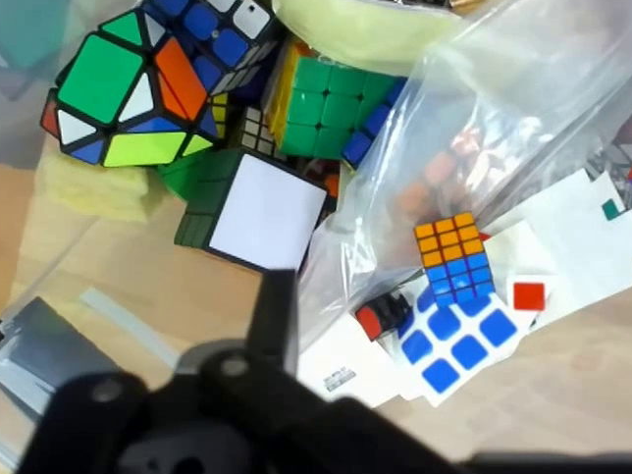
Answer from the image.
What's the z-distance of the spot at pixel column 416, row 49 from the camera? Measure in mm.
322
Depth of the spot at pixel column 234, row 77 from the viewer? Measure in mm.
390
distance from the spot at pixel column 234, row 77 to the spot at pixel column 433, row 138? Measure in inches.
4.8
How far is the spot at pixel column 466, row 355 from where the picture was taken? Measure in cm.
36.3
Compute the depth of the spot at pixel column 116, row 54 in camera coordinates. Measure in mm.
335
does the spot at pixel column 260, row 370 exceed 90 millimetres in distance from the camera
Yes.
